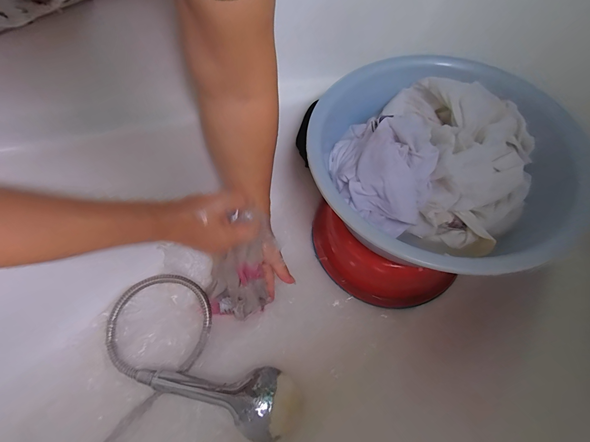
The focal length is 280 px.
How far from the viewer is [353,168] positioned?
39.6cm

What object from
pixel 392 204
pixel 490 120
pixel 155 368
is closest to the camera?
pixel 392 204

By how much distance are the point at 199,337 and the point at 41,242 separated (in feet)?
0.979

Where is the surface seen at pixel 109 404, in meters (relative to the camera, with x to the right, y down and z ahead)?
(-0.291, 0.289, 0.445)

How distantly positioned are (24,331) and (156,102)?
0.472 m

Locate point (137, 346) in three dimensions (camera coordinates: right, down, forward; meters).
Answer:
(-0.269, 0.215, 0.483)

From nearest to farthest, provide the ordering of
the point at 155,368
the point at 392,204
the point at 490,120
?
1. the point at 392,204
2. the point at 490,120
3. the point at 155,368

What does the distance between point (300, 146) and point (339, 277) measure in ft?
0.865

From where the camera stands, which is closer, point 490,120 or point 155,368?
point 490,120

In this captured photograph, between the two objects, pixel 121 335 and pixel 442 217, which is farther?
pixel 121 335

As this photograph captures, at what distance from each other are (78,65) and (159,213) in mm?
199

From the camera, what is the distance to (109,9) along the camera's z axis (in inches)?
12.34

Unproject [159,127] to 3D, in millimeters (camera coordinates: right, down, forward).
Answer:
(-186, -128, 386)

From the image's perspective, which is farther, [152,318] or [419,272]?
[152,318]

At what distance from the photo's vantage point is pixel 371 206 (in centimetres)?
38.6

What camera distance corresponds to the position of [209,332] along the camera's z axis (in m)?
0.488

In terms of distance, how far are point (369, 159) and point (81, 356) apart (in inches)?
22.30

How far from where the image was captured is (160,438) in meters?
0.427

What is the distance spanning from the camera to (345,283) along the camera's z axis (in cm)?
51.6

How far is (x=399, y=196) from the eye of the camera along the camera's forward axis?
360 mm

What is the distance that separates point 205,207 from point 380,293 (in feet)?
1.086

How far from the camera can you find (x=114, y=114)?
0.358 meters

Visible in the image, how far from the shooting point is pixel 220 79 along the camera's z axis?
279mm
